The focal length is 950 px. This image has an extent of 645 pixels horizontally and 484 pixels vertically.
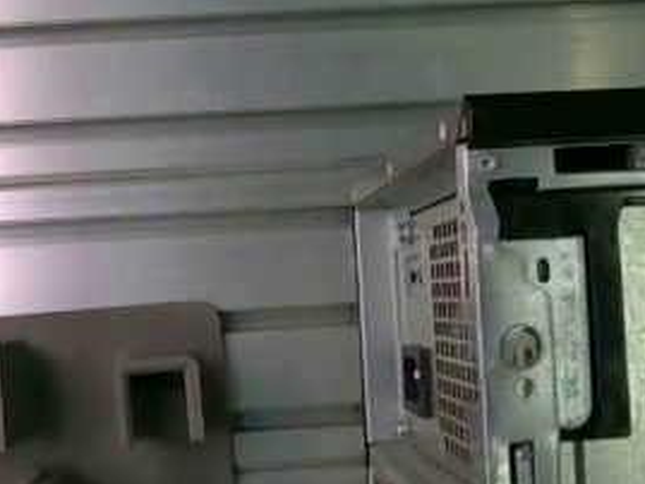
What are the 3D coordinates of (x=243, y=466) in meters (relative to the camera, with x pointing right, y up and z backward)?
(-0.031, -0.089, -0.371)

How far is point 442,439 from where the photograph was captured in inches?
12.22

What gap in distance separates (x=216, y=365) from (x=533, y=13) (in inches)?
7.54

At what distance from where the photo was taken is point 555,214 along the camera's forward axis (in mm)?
219

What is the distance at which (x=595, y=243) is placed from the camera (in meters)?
0.220

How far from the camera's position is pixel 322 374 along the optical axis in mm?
377

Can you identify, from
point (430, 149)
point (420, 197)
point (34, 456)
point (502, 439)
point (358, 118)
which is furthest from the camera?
point (358, 118)

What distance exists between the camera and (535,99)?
0.716 ft

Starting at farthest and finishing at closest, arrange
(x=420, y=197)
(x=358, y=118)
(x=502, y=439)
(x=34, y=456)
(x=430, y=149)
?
(x=358, y=118), (x=34, y=456), (x=420, y=197), (x=430, y=149), (x=502, y=439)

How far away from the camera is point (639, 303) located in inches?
9.05

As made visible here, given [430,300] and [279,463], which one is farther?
[279,463]

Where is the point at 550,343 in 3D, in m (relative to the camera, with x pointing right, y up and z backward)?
(0.050, -0.023, -0.214)

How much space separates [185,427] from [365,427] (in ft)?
0.229

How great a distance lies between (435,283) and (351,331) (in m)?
0.074

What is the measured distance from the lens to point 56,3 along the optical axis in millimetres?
374

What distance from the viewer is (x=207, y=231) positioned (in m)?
0.375

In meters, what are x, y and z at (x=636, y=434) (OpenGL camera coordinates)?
(0.073, -0.045, -0.229)

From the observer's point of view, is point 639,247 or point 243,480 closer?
point 639,247

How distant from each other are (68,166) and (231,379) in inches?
4.19

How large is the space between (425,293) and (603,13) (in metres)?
0.153

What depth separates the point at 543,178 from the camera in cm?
22.0

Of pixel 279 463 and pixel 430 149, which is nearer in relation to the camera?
pixel 430 149
